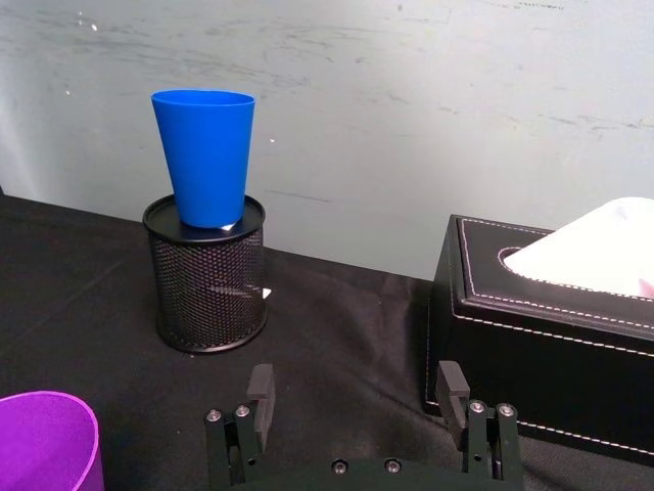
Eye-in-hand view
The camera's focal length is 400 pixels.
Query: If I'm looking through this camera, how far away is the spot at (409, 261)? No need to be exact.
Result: Roughly 71 cm.
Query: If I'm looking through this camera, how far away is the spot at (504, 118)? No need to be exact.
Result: Roughly 56 cm.
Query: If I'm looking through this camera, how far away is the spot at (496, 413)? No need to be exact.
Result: Roughly 13 cm.
